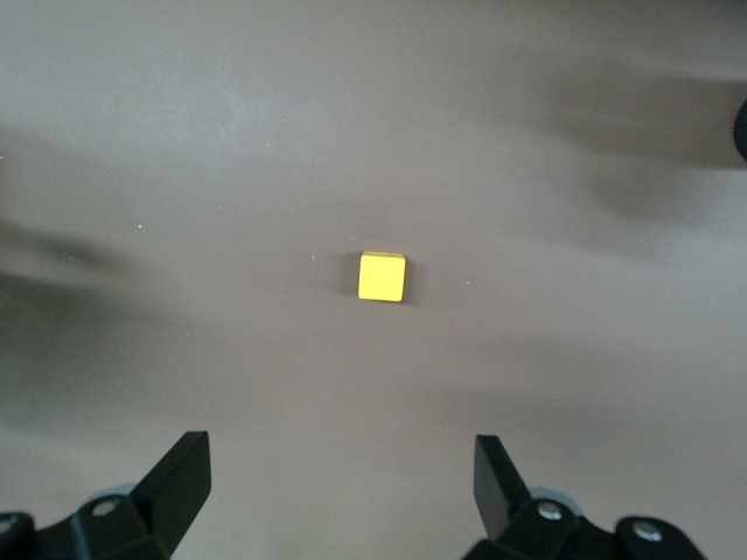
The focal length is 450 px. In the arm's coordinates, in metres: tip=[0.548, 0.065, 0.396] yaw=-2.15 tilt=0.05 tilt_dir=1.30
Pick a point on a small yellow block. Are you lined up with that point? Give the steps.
Small yellow block: at (382, 277)
Spot straight below the gripper: (379, 293)
Gap right in the image ≈ 0.003 m
Gap up in the image ≈ 0.019 m
Image right, in the arm's axes = (cos(yaw), sin(yaw)) = (cos(-2.15), sin(-2.15)) = (-0.547, -0.837)
Image up, in the arm's axes = (-sin(yaw), cos(yaw)) = (0.837, -0.547)
Move = gap right · image right + gap up · image up = 0.003 · (-0.547, -0.837) + 0.019 · (0.837, -0.547) = (0.014, -0.013) m
Goal = tip + move = (0.548, 0.065) + (0.014, -0.013) = (0.562, 0.052) m
Distance to move = √(0.014² + (-0.013)²) = 0.019 m
Lined up (within 0.02 m)? 0.019 < 0.02, so yes
